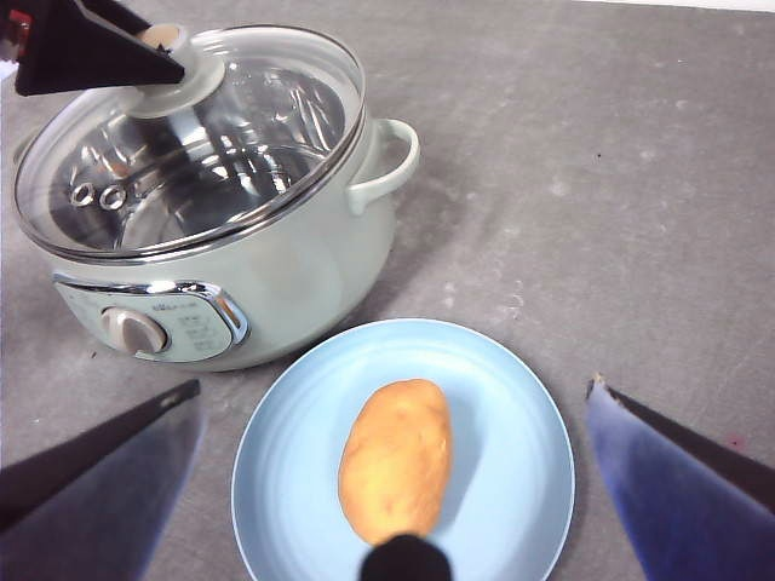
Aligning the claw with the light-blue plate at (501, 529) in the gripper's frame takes 2.4 in to the right and 6.6 in down.
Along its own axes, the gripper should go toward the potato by 0.0 in to the left and 4.5 in down.
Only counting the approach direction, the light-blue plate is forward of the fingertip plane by 4.9 in.
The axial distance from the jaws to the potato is 4.7 in.
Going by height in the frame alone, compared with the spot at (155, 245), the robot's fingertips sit lower.
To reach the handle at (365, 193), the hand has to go left.
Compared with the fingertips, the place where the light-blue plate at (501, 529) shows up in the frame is lower.
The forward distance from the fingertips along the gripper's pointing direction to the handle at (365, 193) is 8.7 in.
